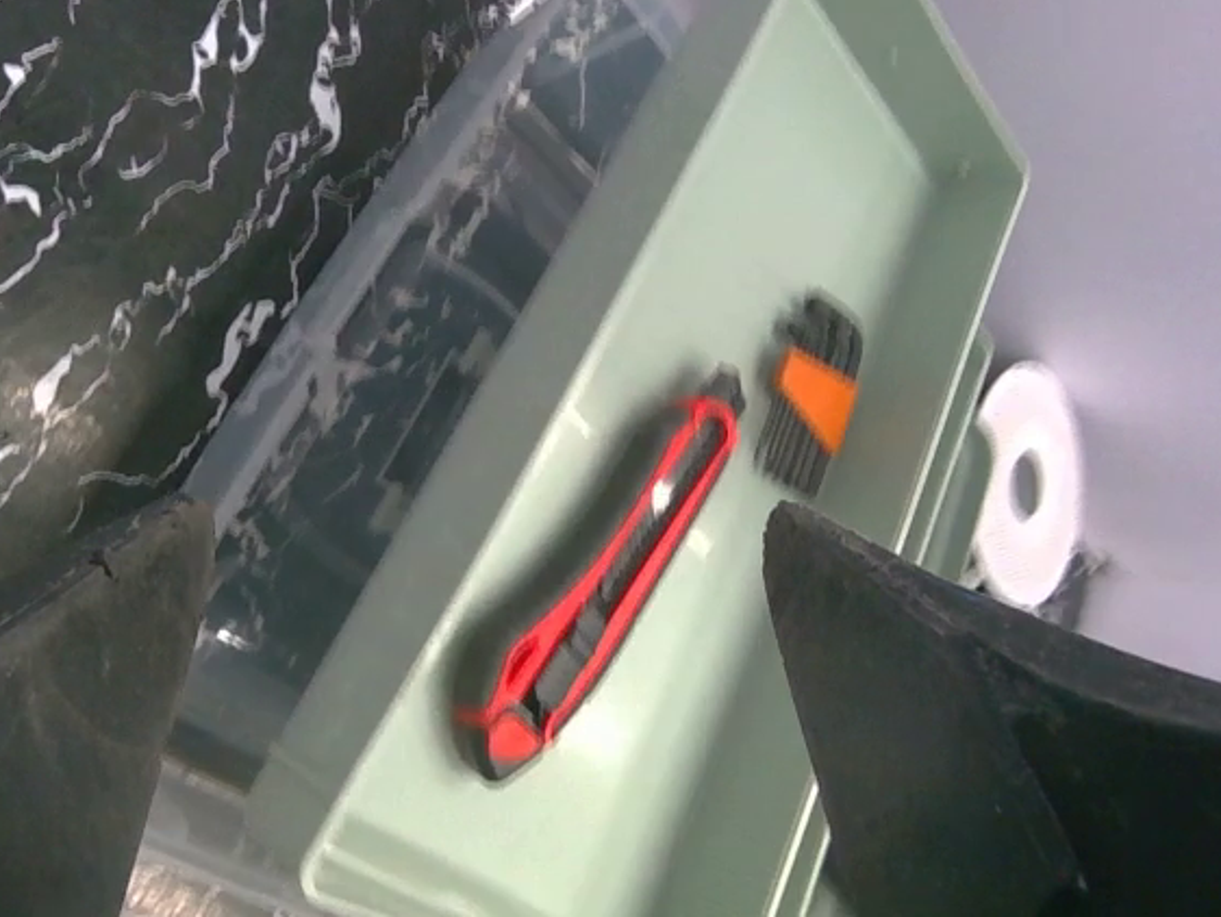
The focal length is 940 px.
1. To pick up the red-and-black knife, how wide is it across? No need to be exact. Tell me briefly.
Maybe 3 cm.
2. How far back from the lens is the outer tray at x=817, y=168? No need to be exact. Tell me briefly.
Looks like 38 cm.
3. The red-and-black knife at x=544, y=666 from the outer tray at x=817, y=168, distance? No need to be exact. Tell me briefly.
Somewhere around 24 cm.
